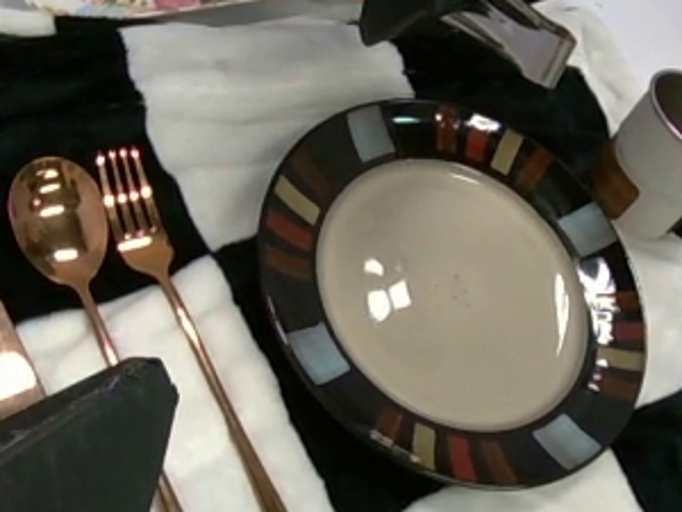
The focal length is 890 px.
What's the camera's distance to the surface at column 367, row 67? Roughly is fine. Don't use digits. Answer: fifty-one centimetres
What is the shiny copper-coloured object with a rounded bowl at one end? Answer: It is a spoon.
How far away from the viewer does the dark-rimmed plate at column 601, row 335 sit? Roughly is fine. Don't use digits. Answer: forty-eight centimetres
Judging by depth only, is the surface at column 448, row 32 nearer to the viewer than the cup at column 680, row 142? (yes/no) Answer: no
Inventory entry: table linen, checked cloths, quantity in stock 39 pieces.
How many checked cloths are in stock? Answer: 39 pieces
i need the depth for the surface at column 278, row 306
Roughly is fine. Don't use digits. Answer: forty-one centimetres
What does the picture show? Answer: A plate with a patterned rim sits on a black and white checked cloth, with copper-coloured cutlery to its left and a cup to its right.
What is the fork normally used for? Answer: It is used for picking up and eating food.
